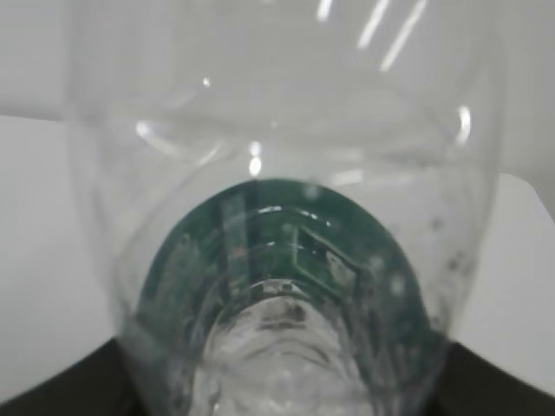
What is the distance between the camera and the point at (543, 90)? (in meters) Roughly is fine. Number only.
0.45
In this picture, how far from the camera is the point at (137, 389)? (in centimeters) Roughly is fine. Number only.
7
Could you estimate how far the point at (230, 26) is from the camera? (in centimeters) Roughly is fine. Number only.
36
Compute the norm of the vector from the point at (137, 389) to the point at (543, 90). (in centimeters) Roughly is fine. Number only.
50
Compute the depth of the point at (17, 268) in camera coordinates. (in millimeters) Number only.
356
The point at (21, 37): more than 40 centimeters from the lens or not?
Yes.
